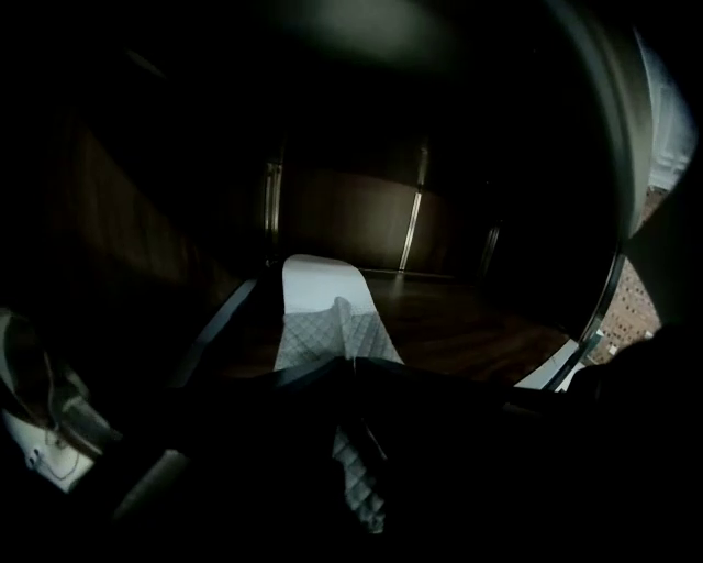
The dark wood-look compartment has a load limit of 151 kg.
Depth to the dark wooden shelf at (461,324), please. No need to be exact. 259 millimetres, roughly.
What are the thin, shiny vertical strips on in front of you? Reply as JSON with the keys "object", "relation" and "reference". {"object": "shiny vertical strips", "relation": "on", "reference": "back wall of the compartment"}
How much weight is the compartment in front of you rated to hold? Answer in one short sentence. It is rated to hold 151 kg.
What's the depth of point (313,207) in this frame? No need to be exact. The depth is 349 millimetres.
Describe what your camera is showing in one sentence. The view looks into a dim, brown wood-look compartment with shiny vertical strips at the back, with a white-tipped, grey quilted-textured finger in front and a brighter area outside at the right.
For point (416,320) and point (432,212), whose distance to the camera is larger? The more distant is point (432,212).
Does point (419,180) lie farther from the camera than point (466,346)? Return a boolean. true
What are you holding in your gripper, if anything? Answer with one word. Nothing
